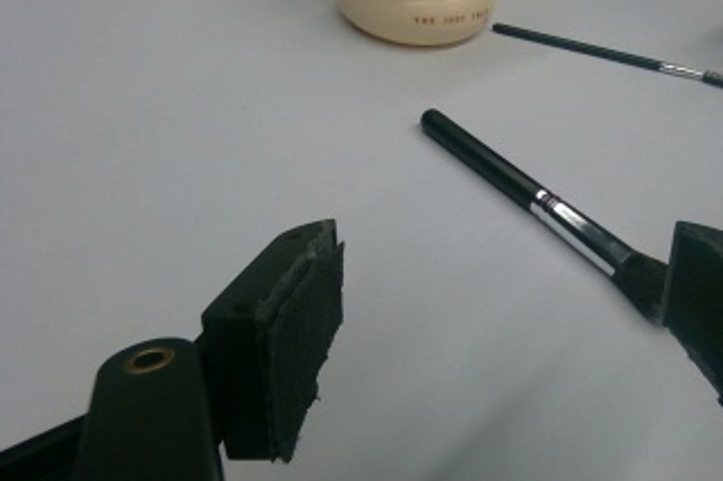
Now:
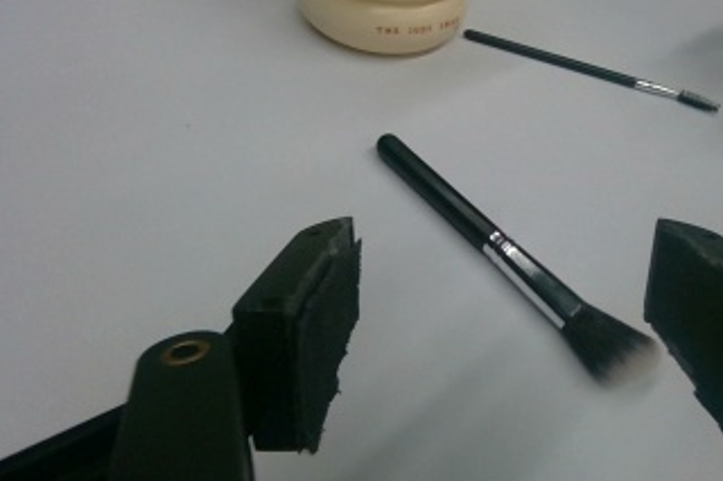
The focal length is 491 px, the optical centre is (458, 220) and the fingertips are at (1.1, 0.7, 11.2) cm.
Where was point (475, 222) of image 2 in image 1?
[522, 183]
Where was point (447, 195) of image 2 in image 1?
[493, 162]
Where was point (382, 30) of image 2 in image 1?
[419, 20]
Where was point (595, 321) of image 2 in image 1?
[646, 266]
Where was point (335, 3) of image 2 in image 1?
out of view
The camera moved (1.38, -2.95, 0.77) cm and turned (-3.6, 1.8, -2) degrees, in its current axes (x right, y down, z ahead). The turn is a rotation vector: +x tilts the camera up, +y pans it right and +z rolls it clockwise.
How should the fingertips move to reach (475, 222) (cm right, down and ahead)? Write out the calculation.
In image 1: (522, 183)
Lens distortion: small
Without the rotation = (522, 183) rotated by (3.6, -1.8, 2) degrees = (509, 154)
Shift in y = 154 - 222 = -68 px
Pixels from centre = 154 - 220 = -66 px
Depth = (focal length * move down - pixels from centre * move ahead) / shift = (491 * (-2.95) - (-66) * 0.77) / (-68) = (-1448.45 - (-50.82)) / (-68) = -1397.63 / (-68) = 20.6 cm
Right of the camera = (x - centre x) * depth / focal length = (475 - 458) * 20.6 / 491 = 0.7 cm
Down from the camera = (y - centre y) * depth / focal length = (222 - 220) * 20.6 / 491 = 0.1 cm
From the fingertips = (right, down, depth) - fingertips = (0.7, 0.1, 20.6) - (1.1, 0.7, 11.2) = (-0.4, -0.6, 9.4) cm
Would closing now pinch that exact spot? no
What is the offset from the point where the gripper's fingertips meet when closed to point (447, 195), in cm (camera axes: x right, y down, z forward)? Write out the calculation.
In image 1: (493, 162)
Lens distortion: small
Without the rotation = (493, 162) rotated by (3.6, -1.8, 2) degrees = (480, 132)
Shift in y = 132 - 195 = -63 px
Pixels from centre = 132 - 220 = -88 px
Depth = (focal length * move down - pixels from centre * move ahead) / shift = (491 * (-2.95) - (-88) * 0.77) / (-63) = (-1448.45 - (-67.76)) / (-63) = -1380.69 / (-63) = 21.9 cm
Right of the camera = (x - centre x) * depth / focal length = (447 - 458) * 21.9 / 491 = -0.5 cm
Down from the camera = (y - centre y) * depth / focal length = (195 - 220) * 21.9 / 491 = -1.1 cm
From the fingertips = (right, down, depth) - fingertips = (-0.5, -1.1, 21.9) - (1.1, 0.7, 11.2) = (-1.6, -1.8, 10.7) cm
Would closing now pinch that exact spot? no
